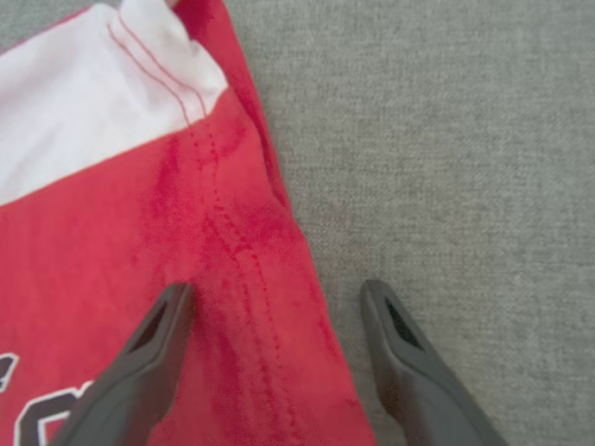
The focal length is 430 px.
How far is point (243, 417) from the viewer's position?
87 mm

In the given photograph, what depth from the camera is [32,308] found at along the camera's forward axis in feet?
0.35

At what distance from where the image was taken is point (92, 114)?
0.13 meters

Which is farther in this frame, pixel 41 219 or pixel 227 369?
pixel 41 219

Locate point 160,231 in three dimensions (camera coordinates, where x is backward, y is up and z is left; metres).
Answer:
(-0.111, -0.002, 0.036)

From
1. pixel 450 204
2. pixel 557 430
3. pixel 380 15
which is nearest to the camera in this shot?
pixel 557 430

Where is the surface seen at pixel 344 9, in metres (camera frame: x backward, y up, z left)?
(-0.131, 0.061, -0.013)

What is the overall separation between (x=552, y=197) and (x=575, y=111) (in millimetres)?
23

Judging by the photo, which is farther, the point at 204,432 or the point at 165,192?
the point at 165,192

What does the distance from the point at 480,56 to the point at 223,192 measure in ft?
0.25

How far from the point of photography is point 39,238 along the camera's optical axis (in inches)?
4.55

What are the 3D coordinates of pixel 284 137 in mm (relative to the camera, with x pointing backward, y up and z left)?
(-117, 22, 4)

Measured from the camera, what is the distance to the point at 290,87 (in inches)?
4.84

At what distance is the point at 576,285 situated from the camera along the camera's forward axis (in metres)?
0.09

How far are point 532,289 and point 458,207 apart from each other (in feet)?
0.08

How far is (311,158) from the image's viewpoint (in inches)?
4.43

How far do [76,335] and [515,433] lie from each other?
103 millimetres

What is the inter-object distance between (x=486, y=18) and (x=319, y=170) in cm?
6.2

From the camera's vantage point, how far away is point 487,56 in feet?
0.38

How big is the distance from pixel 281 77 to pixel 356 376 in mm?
84

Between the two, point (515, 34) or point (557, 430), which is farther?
point (515, 34)

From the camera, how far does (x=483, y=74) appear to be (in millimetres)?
113

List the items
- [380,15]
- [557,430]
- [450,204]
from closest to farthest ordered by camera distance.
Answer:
[557,430], [450,204], [380,15]
